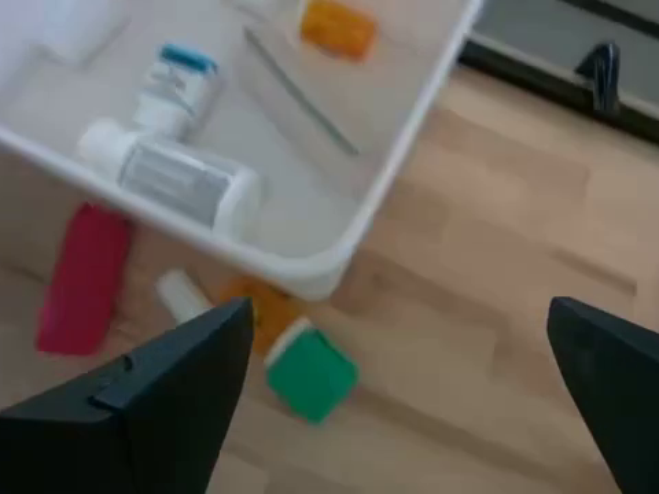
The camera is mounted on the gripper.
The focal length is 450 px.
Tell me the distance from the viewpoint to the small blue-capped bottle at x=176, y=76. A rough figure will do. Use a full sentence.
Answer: The estimated depth of the small blue-capped bottle at x=176, y=76 from the camera is 0.39m.
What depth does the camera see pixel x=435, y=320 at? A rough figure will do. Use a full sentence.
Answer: The estimated depth of pixel x=435, y=320 from the camera is 0.38m.
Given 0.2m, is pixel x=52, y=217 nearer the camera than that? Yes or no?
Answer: no
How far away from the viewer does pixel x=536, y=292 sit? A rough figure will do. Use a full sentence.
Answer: The distance between the lens and pixel x=536, y=292 is 0.38m.
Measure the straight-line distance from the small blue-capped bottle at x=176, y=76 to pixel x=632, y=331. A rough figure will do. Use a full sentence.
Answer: The real-world distance between the small blue-capped bottle at x=176, y=76 and pixel x=632, y=331 is approximately 0.40m.
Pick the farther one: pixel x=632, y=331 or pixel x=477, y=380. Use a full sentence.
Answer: Between pixel x=632, y=331 and pixel x=477, y=380, the more distant from the lens is pixel x=477, y=380.
